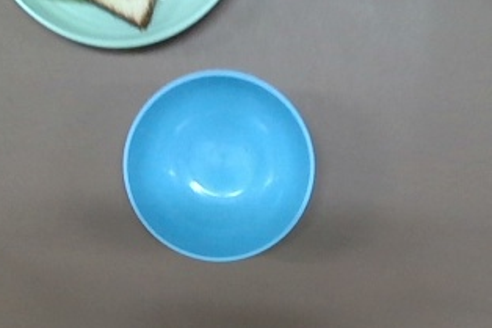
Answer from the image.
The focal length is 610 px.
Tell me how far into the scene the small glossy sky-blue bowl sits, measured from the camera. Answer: 470 millimeters.
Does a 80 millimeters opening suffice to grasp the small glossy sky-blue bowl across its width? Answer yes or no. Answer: No.
